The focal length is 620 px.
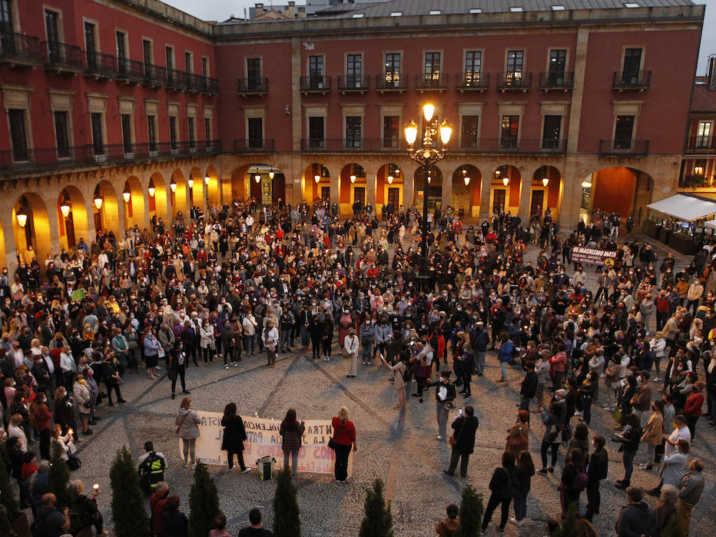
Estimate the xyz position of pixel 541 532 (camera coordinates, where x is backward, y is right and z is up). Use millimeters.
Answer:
(-9557, 2801, -4057)

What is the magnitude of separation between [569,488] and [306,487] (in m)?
4.25

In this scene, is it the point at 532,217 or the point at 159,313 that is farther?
the point at 532,217

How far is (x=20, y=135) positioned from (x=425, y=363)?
18583 millimetres

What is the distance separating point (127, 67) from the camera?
30.2 metres

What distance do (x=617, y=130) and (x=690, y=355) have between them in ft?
90.8

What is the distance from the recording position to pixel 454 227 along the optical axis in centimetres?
3319

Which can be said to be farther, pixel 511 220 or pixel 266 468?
pixel 511 220

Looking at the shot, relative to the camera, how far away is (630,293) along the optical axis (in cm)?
2000

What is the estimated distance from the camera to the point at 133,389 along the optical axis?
14697 mm

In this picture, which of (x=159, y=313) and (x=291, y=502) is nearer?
(x=291, y=502)

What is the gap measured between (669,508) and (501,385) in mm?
7299

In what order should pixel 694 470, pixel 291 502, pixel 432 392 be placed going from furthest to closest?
pixel 432 392 > pixel 694 470 > pixel 291 502

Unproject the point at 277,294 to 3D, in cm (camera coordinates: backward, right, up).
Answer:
(-1996, -264, -86)

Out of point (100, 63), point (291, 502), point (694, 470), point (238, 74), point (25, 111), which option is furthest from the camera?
point (238, 74)

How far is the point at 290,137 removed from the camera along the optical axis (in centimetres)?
4144

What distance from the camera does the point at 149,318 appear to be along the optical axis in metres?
15.9

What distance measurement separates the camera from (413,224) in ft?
117

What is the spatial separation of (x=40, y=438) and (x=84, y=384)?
1.50 metres

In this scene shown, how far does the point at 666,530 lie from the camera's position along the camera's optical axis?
6920 mm

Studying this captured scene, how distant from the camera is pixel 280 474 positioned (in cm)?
760

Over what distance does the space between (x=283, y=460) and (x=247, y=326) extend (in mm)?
6695

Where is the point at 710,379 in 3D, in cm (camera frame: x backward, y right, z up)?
(-1323, 718, -231)
